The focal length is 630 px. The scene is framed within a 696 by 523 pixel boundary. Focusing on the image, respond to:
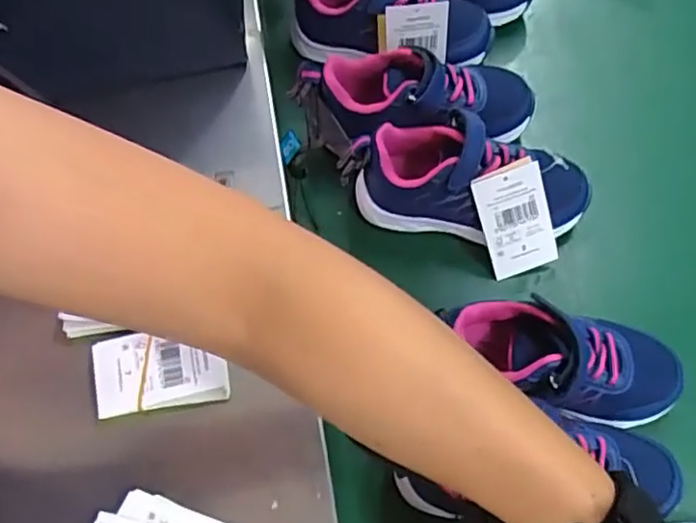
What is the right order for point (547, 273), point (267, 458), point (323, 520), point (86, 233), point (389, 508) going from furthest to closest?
point (323, 520) > point (267, 458) > point (547, 273) > point (389, 508) > point (86, 233)

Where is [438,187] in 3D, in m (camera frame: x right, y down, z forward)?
(0.063, -0.051, 0.442)

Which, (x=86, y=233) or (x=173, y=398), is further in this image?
(x=173, y=398)

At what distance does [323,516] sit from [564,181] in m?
0.496

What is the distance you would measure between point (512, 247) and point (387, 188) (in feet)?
0.332

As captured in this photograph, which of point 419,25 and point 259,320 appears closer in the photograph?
point 259,320

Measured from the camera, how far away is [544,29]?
0.571 metres

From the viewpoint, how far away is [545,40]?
56.7 centimetres

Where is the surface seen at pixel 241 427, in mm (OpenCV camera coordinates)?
(-103, 163, 615)

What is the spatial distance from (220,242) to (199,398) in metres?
0.203

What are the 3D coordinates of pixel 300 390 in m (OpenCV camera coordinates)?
(-0.019, 0.052, 0.253)

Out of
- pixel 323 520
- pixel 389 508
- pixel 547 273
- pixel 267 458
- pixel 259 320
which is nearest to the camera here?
pixel 259 320

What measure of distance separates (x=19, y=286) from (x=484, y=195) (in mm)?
311

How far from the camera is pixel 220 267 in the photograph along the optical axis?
0.223 metres

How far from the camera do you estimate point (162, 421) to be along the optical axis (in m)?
0.630

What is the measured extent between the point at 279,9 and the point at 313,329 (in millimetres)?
408

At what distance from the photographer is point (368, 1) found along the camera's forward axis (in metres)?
0.510

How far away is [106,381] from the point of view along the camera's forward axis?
0.404 m

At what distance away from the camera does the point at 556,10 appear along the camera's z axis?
1.915ft

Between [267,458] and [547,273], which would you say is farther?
[267,458]

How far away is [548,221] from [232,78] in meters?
0.286

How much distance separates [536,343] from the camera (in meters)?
0.397

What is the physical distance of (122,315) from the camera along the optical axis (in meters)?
0.233
